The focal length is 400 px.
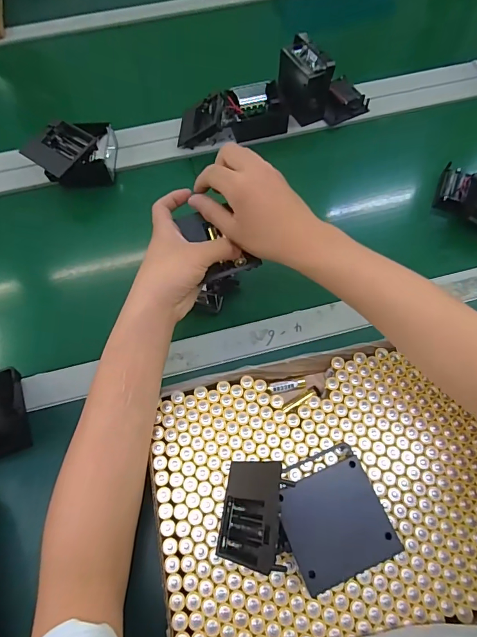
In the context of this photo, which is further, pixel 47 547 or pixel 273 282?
pixel 273 282

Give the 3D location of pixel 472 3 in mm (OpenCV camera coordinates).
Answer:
(582, -784, 990)

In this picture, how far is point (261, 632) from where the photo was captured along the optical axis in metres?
0.333

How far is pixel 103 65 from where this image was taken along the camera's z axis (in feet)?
3.579

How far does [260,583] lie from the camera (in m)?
0.346

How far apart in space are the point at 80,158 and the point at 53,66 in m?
0.665

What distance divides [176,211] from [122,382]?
0.652 feet

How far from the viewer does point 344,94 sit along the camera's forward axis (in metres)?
0.640

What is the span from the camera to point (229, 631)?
334 mm

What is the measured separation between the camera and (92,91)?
1.108 m

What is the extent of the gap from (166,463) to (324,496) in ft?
0.498

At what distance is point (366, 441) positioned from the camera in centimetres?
39.0

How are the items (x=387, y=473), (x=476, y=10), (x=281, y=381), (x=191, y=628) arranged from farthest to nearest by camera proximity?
(x=476, y=10) > (x=281, y=381) > (x=387, y=473) > (x=191, y=628)

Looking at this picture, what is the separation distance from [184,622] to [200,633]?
1.5cm

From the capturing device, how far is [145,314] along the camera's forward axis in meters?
0.370

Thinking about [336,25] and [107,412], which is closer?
[107,412]

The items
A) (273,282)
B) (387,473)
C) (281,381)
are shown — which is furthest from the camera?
(273,282)

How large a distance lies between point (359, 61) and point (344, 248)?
98.5 cm

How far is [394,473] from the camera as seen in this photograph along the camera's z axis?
14.84 inches

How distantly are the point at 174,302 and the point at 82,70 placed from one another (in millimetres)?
1009

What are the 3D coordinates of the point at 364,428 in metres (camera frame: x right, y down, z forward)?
(0.125, 0.109, 0.394)

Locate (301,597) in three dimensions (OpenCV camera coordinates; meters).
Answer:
(0.054, 0.240, 0.342)

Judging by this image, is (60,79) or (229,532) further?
(60,79)
